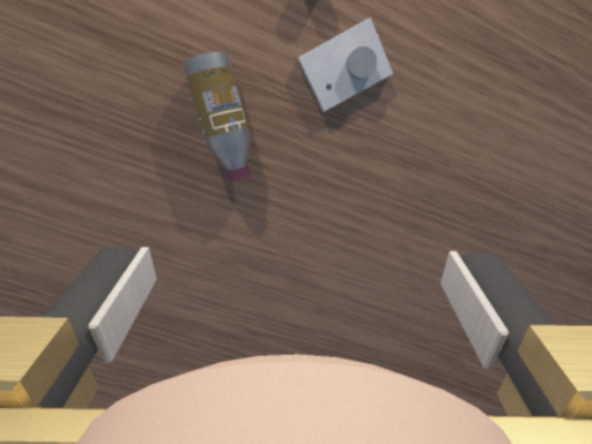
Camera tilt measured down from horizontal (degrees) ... 74 deg
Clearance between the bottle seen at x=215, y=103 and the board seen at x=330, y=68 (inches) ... 3.1 in
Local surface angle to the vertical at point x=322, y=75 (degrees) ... 90 deg
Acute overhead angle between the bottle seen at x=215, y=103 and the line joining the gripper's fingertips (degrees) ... 76 deg
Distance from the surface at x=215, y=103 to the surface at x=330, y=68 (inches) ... 5.7 in
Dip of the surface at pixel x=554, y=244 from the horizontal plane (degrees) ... 0 deg
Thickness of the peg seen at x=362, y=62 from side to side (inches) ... 1.4 in
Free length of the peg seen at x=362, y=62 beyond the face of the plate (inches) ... 0.5 in
